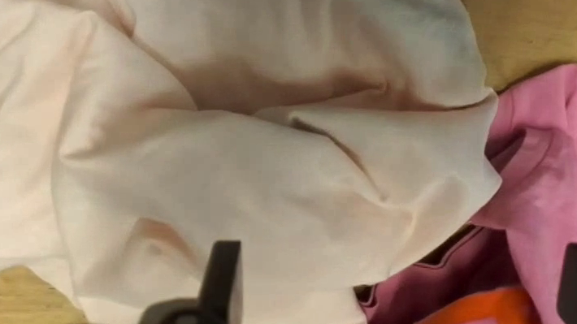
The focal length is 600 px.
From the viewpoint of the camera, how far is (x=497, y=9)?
315 mm

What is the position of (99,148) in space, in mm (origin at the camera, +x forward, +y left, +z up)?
(252, 80, 6)

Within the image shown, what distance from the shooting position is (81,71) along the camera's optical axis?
9.89 inches

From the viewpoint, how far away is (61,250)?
0.968ft

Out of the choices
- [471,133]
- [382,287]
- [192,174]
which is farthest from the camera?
[382,287]

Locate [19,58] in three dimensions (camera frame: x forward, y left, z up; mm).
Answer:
(260, 116, 45)

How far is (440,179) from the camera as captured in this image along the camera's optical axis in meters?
0.27

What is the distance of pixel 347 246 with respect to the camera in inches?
10.83

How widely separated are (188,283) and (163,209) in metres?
0.04

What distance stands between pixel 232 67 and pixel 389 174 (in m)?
0.09

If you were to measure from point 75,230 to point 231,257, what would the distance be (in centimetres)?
14.1

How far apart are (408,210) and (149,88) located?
0.13m

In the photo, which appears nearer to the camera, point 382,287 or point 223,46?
point 223,46

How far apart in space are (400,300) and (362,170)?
0.409ft

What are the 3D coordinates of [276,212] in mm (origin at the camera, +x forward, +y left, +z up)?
(258, 5, -22)

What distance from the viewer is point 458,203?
0.916 feet

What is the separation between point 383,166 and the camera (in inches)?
10.61

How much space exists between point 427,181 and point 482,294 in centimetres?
8.0

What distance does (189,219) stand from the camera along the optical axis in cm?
25.3

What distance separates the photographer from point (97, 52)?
249 millimetres

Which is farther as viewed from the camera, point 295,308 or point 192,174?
point 295,308

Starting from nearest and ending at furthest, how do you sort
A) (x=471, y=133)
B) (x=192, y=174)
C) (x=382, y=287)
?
(x=192, y=174)
(x=471, y=133)
(x=382, y=287)

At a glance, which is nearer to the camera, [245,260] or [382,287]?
[245,260]
